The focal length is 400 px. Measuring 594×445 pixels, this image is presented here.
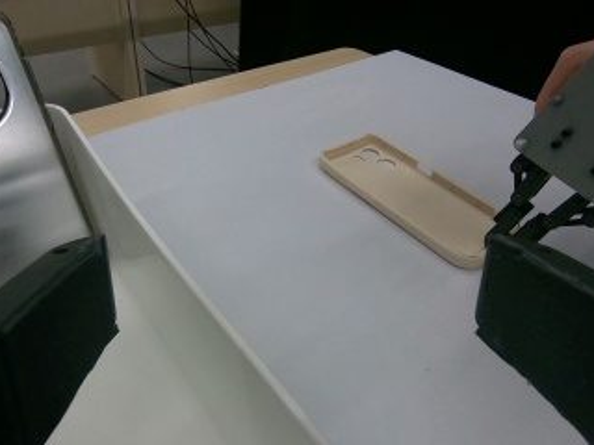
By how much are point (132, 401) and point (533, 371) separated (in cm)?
18.9

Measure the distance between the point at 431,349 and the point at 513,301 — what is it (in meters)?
0.181

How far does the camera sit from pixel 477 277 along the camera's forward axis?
303mm

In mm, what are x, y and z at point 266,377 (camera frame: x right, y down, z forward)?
(-10, 49, 127)

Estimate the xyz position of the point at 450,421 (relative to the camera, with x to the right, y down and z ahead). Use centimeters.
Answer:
(8.0, 10.5, 21.9)

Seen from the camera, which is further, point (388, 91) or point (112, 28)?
point (112, 28)

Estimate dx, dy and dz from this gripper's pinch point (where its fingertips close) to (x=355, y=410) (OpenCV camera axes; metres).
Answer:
(0.031, 0.092, 0.102)

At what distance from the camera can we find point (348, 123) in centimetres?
46.1

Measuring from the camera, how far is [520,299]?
0.083 metres

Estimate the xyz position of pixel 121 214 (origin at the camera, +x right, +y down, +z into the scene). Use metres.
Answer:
(-0.086, -0.004, 0.192)

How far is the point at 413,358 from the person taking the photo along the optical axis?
0.802 feet

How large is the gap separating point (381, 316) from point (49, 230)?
0.217 m

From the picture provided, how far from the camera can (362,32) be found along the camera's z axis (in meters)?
1.326

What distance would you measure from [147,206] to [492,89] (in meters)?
0.498

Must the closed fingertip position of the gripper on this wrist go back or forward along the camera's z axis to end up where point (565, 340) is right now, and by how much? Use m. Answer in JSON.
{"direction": "back", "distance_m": 0.039}

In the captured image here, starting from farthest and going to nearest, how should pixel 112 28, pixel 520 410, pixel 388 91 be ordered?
pixel 112 28 → pixel 388 91 → pixel 520 410

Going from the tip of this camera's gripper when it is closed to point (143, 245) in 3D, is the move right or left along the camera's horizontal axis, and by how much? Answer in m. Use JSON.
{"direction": "left", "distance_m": 0.070}

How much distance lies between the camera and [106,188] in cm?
20.0

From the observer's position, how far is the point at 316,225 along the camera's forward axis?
0.325 metres

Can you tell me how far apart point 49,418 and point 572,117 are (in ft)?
0.800

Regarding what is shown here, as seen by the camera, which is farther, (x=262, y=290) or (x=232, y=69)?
(x=232, y=69)

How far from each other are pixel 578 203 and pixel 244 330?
0.230 metres

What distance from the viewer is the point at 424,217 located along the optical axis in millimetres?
346

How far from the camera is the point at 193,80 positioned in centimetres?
197.7

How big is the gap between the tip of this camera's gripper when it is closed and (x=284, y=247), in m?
0.188

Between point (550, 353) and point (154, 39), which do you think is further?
point (154, 39)

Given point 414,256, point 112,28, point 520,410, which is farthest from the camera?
point 112,28
